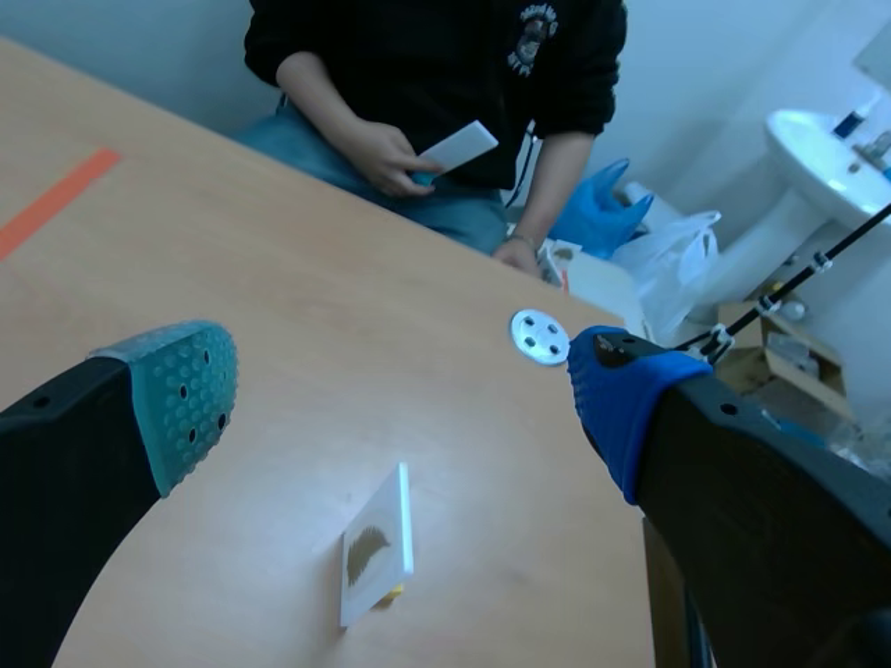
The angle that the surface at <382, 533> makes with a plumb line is 5 degrees.
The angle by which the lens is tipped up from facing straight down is 44 degrees.
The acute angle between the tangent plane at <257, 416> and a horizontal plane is 0 degrees.
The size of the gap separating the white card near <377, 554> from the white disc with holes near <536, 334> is 26.8 cm.
